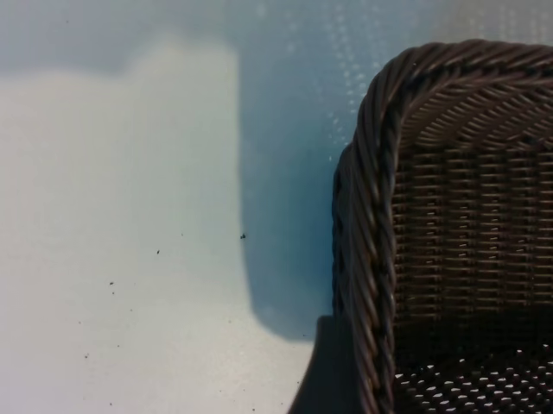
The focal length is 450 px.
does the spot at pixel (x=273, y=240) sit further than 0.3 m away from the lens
no

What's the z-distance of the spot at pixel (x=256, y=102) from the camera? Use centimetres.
20.8 cm

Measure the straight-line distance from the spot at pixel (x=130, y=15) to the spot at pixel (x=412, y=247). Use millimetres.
168 mm

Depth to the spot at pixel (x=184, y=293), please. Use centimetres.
21.0 cm

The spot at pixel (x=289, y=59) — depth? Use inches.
8.3 in

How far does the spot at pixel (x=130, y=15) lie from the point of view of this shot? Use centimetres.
19.4 cm

